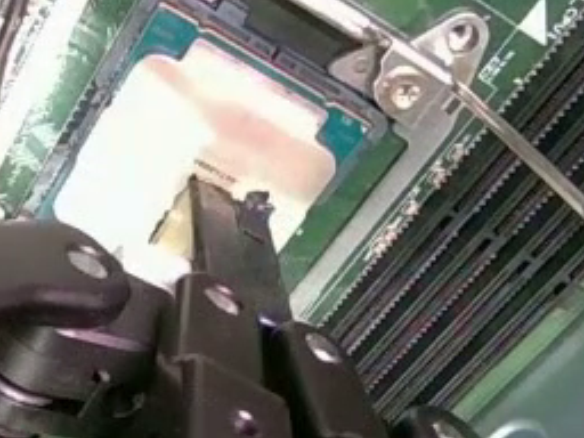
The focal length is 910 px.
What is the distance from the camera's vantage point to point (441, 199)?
0.188 m

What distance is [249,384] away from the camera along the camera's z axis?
0.101 metres

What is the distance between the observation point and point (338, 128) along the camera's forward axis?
171 millimetres

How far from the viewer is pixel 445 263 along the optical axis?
194 millimetres

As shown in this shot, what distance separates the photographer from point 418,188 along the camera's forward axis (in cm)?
18.6

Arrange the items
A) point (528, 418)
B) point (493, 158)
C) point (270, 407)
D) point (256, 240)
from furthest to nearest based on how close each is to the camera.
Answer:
point (528, 418) > point (493, 158) > point (256, 240) > point (270, 407)

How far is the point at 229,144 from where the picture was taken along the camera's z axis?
0.545ft

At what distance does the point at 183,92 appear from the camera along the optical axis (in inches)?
6.35

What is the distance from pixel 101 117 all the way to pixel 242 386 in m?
0.078

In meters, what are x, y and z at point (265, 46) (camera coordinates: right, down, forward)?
(-0.005, -0.030, 0.163)

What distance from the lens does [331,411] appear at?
0.112m

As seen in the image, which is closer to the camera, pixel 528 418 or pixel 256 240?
pixel 256 240

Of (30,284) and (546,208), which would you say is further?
(546,208)

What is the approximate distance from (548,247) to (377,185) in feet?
0.126

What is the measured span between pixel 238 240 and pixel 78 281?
0.157ft

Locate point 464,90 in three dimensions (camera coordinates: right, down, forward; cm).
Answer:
(3.0, -2.2, 16.8)

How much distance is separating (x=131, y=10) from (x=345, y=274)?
0.233ft

